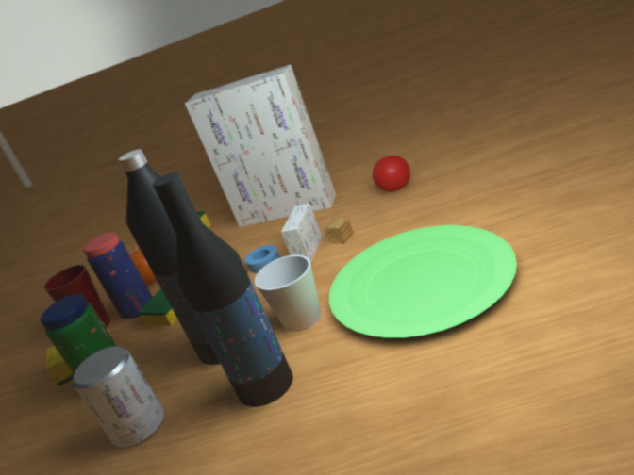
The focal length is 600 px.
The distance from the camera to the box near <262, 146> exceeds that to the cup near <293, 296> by 0.316 m.
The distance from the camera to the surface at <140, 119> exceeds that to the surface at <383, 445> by 1.986 m.
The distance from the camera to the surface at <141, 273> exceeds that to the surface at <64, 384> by 0.164 m.
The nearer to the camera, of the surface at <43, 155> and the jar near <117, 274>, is the jar near <117, 274>.
